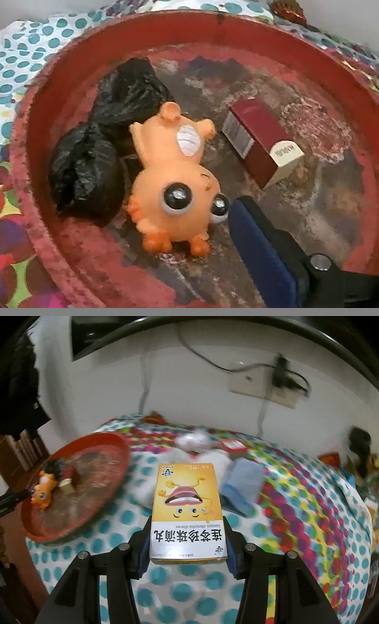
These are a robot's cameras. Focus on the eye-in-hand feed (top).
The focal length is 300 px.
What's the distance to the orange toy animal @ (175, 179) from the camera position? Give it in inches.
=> 6.1 in.
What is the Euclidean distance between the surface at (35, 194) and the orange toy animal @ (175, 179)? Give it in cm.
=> 7.3 cm.
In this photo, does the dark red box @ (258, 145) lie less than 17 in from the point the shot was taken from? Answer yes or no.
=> Yes.
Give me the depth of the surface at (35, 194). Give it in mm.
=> 141 mm.
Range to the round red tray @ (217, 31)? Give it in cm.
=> 31.8 cm.
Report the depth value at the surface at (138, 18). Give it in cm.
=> 27.3 cm.
